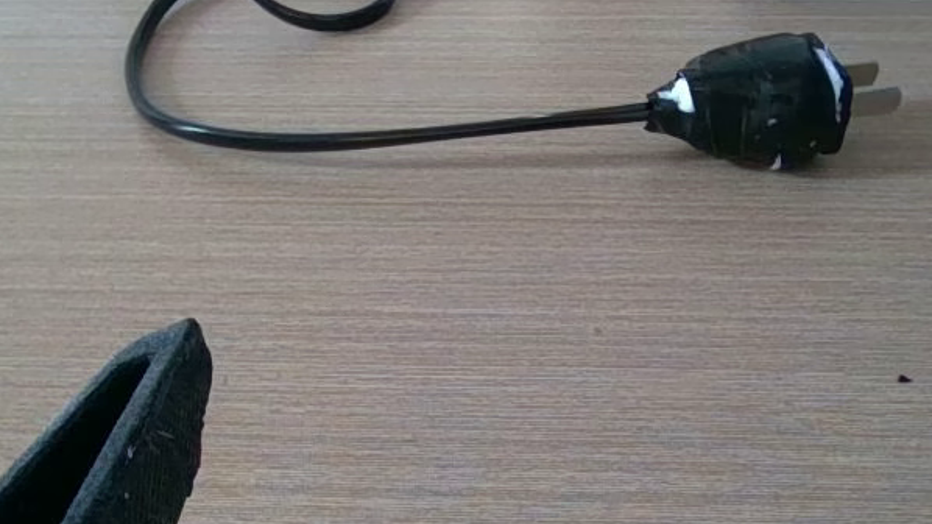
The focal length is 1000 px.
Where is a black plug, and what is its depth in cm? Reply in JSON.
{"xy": [764, 97], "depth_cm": 22.0}
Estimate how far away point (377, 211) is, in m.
0.234
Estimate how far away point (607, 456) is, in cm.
17.9
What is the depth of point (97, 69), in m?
0.285
